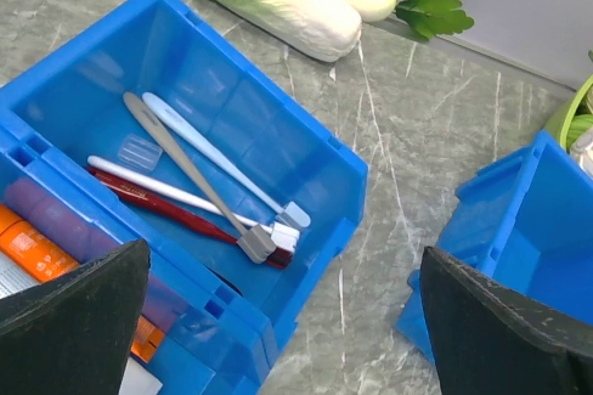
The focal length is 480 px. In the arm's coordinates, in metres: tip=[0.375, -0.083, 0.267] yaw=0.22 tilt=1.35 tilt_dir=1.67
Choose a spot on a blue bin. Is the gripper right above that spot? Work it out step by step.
Blue bin: pixel (18, 150)
Spot straight below the gripper: (150, 344)
Offset right in the picture ≈ -0.100 m
Offset up in the picture ≈ 0.086 m
Picture right, in the arm's axes = (cos(yaw), sin(yaw)) = (cos(0.22), sin(0.22)) = (0.976, 0.218)
Picture up, in the arm's axes = (-sin(yaw), cos(yaw)) = (-0.218, 0.976)
Move = offset right × picture right + offset up × picture up = -0.100 × (0.976, 0.218) + 0.086 × (-0.218, 0.976) = (-0.116, 0.062) m
Target = tip + move = (0.375, -0.083) + (-0.116, 0.062) = (0.259, -0.021) m
Length of the move = √((-0.116)² + 0.062²) = 0.132 m
Lined up (within 0.02 m)? 0.132 ≥ 0.02, so no
